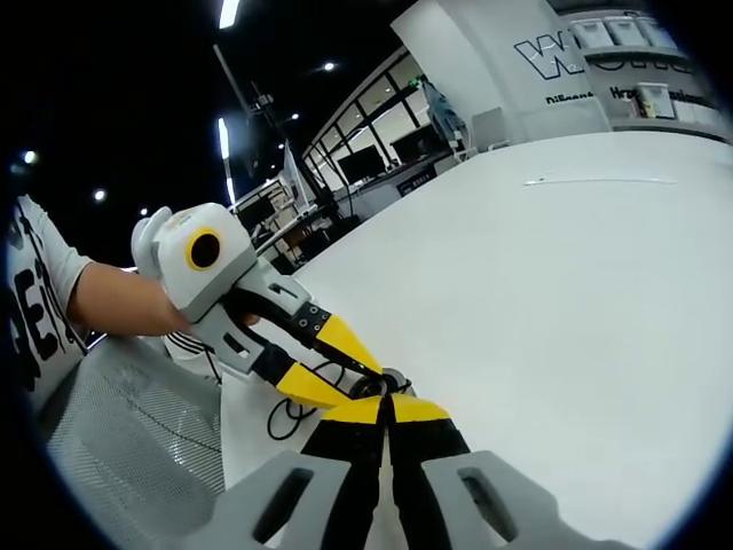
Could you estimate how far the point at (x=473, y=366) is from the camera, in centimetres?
I'd estimate 13.8 cm.

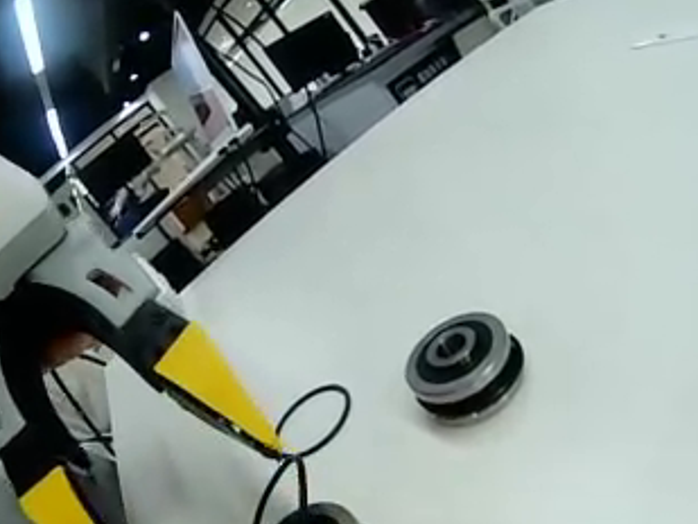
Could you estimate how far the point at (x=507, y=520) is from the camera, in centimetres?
I'd estimate 11.9 cm.

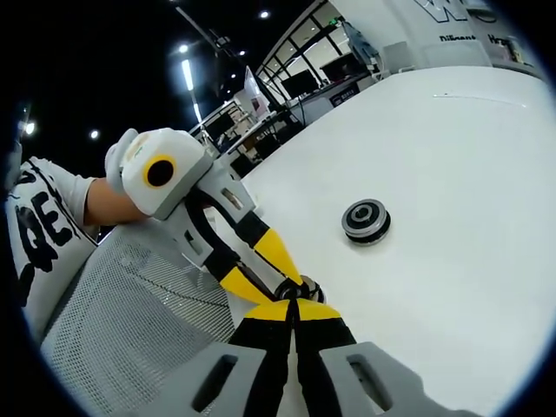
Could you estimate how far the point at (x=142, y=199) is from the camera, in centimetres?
I'd estimate 9.2 cm.

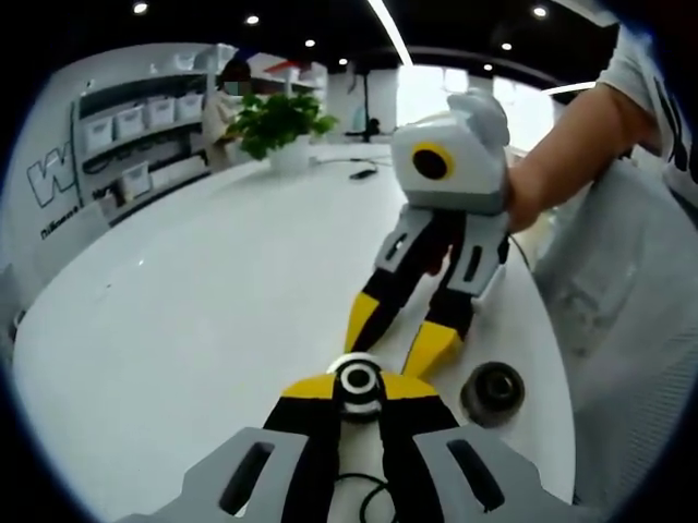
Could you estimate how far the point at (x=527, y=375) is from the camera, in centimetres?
I'd estimate 12.4 cm.

